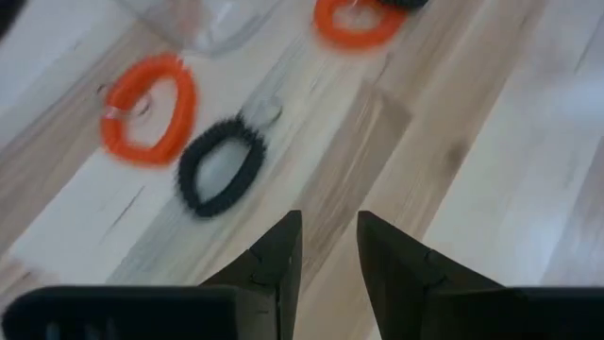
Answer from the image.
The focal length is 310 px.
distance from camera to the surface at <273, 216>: 168 millimetres
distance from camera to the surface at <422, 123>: 195 millimetres
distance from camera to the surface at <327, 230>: 173 millimetres
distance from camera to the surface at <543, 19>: 228 millimetres
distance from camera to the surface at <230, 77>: 172 millimetres
